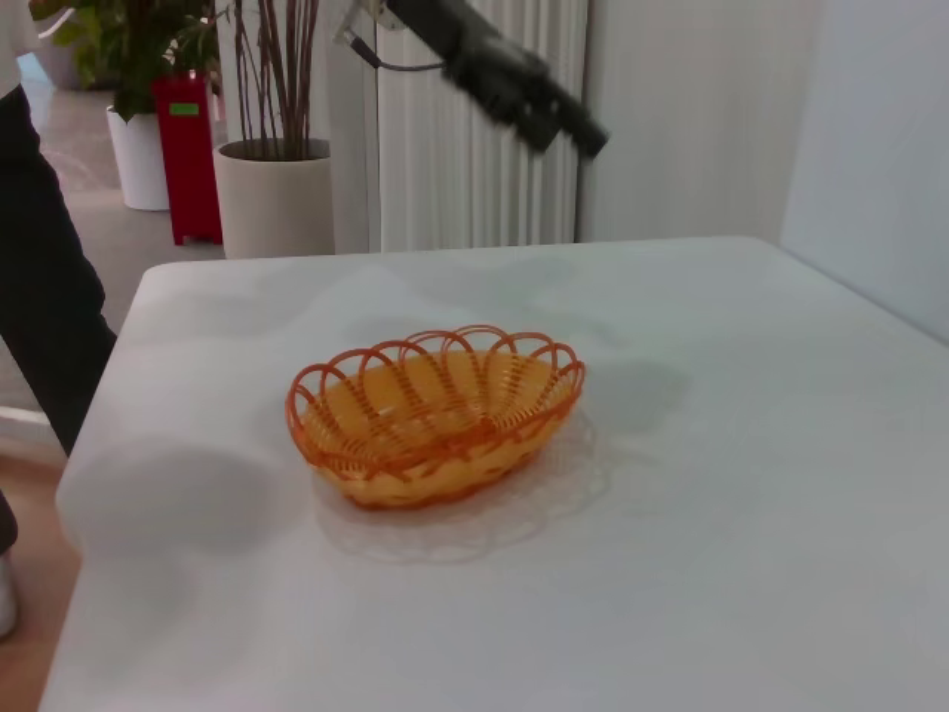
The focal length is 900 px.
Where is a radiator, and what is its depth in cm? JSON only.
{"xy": [460, 184], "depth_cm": 201.1}
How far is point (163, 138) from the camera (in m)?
3.132
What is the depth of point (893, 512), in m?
0.449
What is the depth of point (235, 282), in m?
0.769
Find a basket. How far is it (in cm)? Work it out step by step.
Location: (412, 423)
Edges: (301, 451), (582, 379)
Apparent span = √((582 - 301)² + (451 - 379)²) = 290 px
Actual span ≈ 15.8 cm
Distance = focal length · actual span / apparent span = 900 · 15.8 / 290 = 49.0 cm
